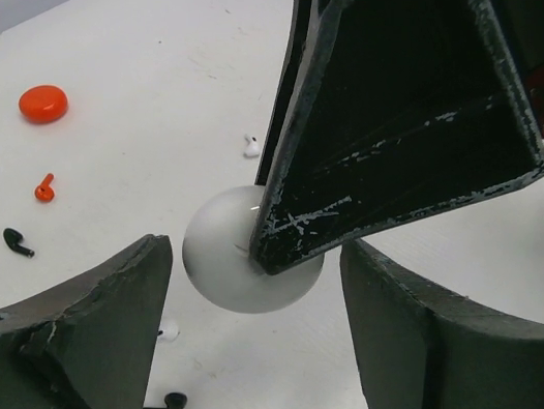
Prompt: Does the surface at (259, 132) appear closer to the camera than the surface at (410, 162) in this picture?
Response: no

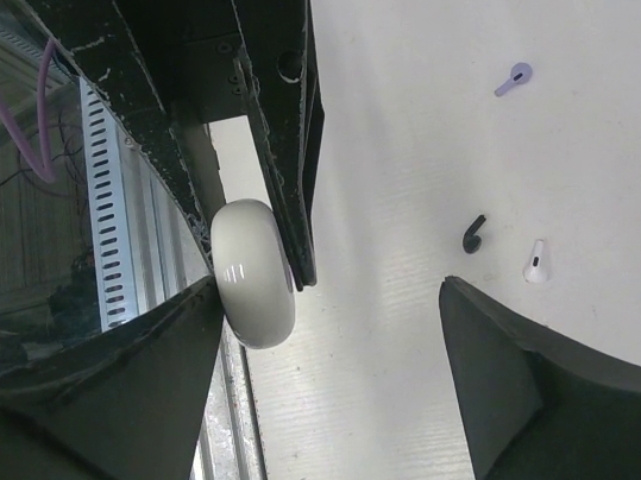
Prompt: Does the surface at (584, 392) appear closer to the camera than the surface at (289, 0) in this picture?
Response: yes

